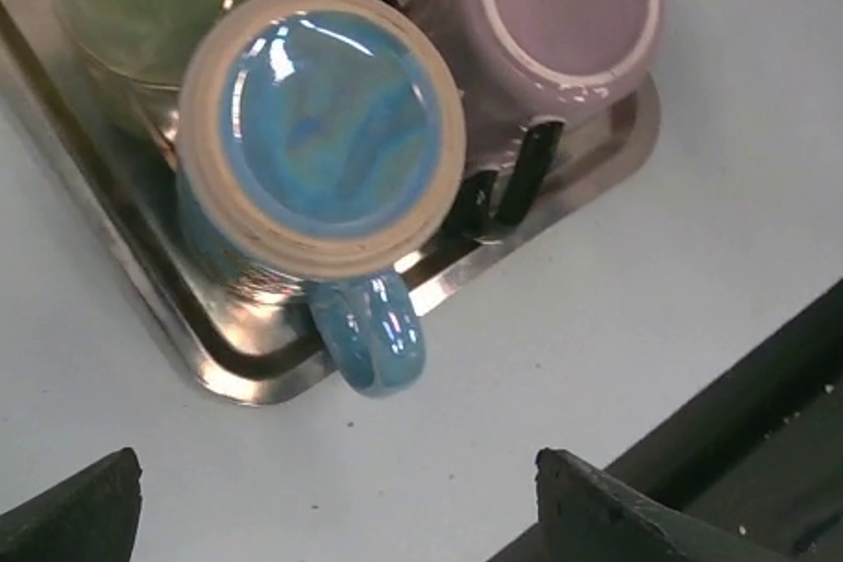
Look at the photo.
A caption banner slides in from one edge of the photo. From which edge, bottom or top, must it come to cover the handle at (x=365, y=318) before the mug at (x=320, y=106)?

bottom

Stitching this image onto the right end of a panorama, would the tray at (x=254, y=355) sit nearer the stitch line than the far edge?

yes

